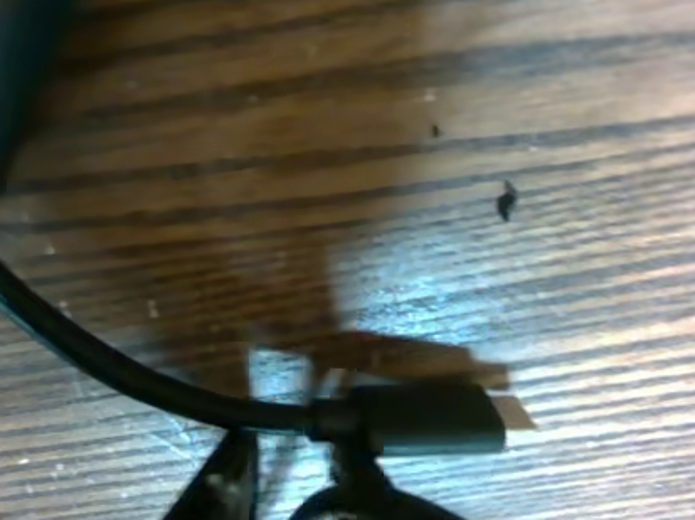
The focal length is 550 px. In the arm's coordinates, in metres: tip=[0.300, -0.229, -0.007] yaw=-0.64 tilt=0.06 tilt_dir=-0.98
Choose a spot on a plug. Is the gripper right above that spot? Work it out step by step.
Plug: at (428, 419)
Where the gripper would land: (299, 453)
Offset right in the picture ≈ 0.020 m
Offset up in the picture ≈ 0.014 m
Picture right, in the arm's axes = (cos(yaw), sin(yaw)) = (cos(-0.64), sin(-0.64)) = (0.802, -0.597)
Picture up, in the arm's axes = (-sin(yaw), cos(yaw)) = (0.597, 0.802)
Move = offset right * picture right + offset up * picture up = 0.020 * (0.802, -0.597) + 0.014 * (0.597, 0.802) = (0.024, -0.001) m
Goal = tip + move = (0.300, -0.229) + (0.024, -0.001) = (0.324, -0.230) m
Distance to move = sqrt(0.024^2 + (-0.001)^2) = 0.024 m
Lined up (within 0.02 m)? 0.024 >= 0.02, so no
